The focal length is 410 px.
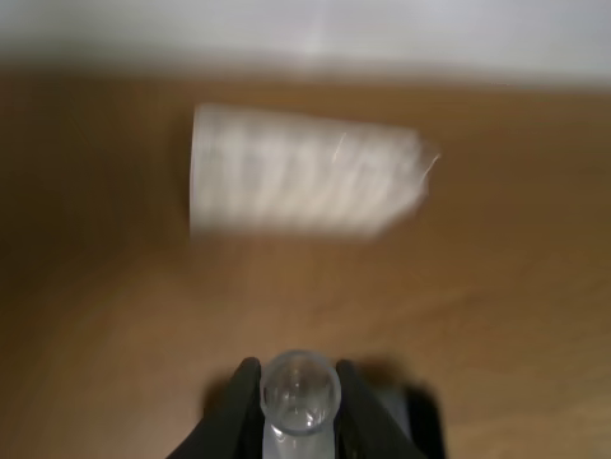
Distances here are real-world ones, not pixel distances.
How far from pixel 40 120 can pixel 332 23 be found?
28.1 cm

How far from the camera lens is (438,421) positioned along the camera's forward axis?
32.4 cm

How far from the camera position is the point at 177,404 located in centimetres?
31.4

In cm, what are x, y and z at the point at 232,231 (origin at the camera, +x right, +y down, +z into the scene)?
(-6.5, 0.2, 36.4)

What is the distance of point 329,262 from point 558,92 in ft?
1.276

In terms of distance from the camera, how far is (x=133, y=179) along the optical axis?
354mm

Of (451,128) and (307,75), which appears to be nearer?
(307,75)

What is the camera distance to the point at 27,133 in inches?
13.43

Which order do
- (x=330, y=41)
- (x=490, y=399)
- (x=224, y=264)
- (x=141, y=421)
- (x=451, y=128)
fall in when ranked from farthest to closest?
(x=451, y=128) → (x=330, y=41) → (x=490, y=399) → (x=224, y=264) → (x=141, y=421)

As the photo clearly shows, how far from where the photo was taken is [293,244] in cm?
37.6

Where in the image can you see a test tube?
[301, 385]

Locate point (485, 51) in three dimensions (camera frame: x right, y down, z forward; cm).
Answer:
(20.6, -20.3, 47.3)

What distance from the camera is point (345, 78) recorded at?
441 mm

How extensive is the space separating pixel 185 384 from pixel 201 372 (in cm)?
1.5

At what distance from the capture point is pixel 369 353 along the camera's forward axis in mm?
367

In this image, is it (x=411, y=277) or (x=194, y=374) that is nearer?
(x=194, y=374)

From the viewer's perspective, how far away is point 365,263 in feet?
1.282

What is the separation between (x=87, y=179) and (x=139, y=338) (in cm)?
14.1
